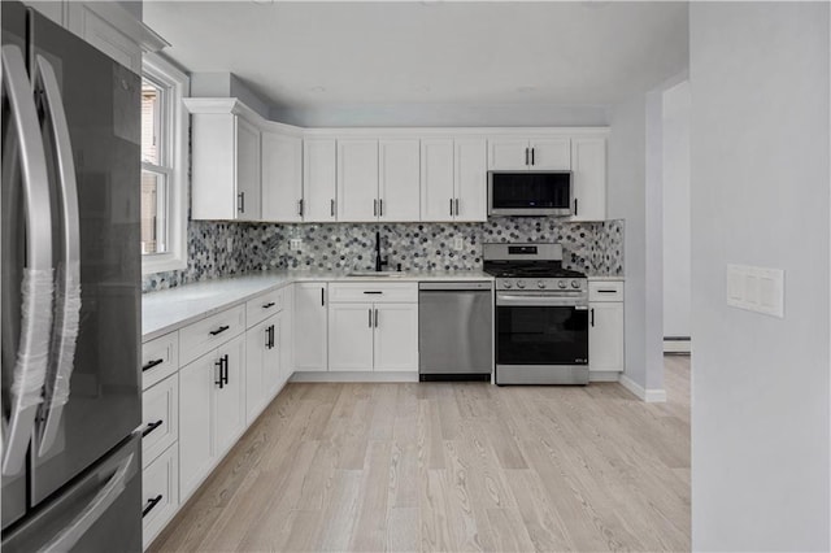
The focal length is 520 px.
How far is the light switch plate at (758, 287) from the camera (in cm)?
139.9
